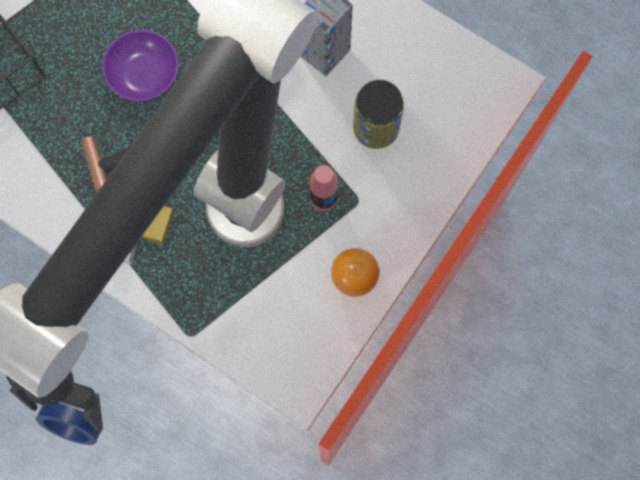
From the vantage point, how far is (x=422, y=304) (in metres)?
1.69

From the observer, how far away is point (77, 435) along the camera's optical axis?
1664mm

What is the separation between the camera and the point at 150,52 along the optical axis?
1.93m

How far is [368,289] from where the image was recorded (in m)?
1.78

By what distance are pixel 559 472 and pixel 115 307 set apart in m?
1.13

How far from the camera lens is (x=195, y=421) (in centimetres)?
252.6

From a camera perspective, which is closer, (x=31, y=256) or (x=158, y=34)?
(x=158, y=34)

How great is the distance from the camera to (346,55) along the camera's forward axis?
76.39 inches

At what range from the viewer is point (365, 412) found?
99.55 inches

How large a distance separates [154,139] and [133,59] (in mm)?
677

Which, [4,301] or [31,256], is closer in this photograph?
[4,301]

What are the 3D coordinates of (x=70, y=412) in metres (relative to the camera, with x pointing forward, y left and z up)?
(1.593, 0.373, -0.258)

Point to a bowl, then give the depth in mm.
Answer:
(140,65), 1931 mm

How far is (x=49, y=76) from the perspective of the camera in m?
1.93

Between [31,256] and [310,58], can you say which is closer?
[310,58]

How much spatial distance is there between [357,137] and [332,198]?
5.62 inches

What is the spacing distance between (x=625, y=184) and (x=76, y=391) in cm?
164.2

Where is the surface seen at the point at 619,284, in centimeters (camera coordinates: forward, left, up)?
(259.6, -73.0, -10.8)
